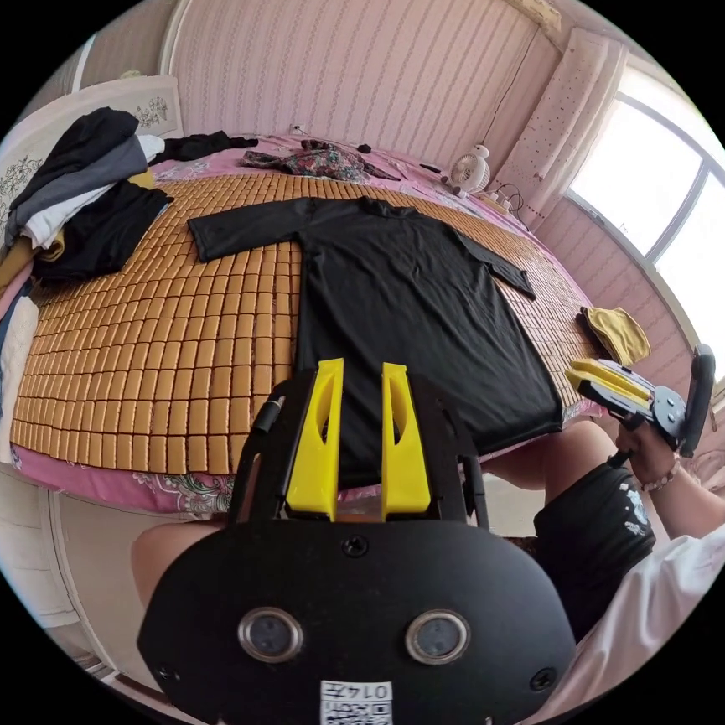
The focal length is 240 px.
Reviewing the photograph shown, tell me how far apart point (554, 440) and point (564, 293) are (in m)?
0.68

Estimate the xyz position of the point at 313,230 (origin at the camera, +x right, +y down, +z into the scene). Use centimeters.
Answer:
(-9.9, -26.1, 42.0)

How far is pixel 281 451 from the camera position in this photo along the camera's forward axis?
0.07 metres

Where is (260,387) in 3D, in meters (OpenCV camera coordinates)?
(-0.111, 0.027, 0.241)

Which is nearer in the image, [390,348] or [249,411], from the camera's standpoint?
[249,411]

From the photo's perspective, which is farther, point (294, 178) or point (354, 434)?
point (294, 178)

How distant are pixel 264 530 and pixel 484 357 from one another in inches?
15.26

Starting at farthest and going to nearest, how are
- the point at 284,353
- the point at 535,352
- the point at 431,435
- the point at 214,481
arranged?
1. the point at 535,352
2. the point at 284,353
3. the point at 214,481
4. the point at 431,435

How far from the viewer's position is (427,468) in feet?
0.23

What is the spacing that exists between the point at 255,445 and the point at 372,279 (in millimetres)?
351

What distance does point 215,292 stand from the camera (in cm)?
29.0

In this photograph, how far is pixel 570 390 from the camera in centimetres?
39.5

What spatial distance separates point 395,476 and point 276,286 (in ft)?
1.07

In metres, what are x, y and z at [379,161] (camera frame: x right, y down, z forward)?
(0.086, -1.068, 0.978)

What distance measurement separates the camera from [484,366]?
345 mm

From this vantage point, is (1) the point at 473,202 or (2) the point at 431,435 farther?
(1) the point at 473,202

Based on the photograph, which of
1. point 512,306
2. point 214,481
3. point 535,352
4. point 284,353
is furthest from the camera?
point 512,306

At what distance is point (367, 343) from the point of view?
30.7 centimetres

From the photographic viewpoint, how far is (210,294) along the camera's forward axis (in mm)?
286

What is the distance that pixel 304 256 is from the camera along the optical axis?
0.36 m

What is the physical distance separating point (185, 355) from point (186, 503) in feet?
0.55

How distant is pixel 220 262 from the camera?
32.8cm

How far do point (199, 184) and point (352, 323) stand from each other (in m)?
0.69
